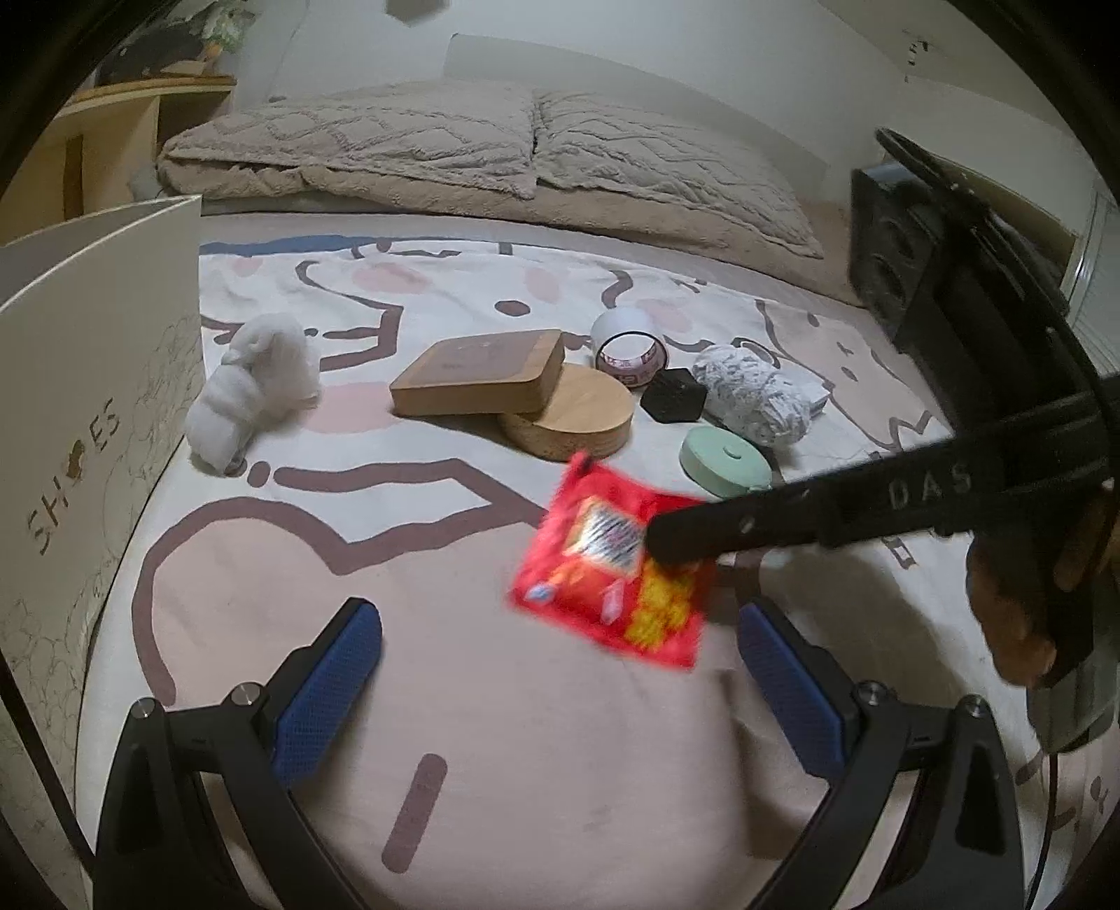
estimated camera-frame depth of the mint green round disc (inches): 7.6
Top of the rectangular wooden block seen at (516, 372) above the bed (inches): 1.2
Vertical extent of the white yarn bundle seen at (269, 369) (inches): 1.8
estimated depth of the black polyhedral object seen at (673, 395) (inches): 8.8
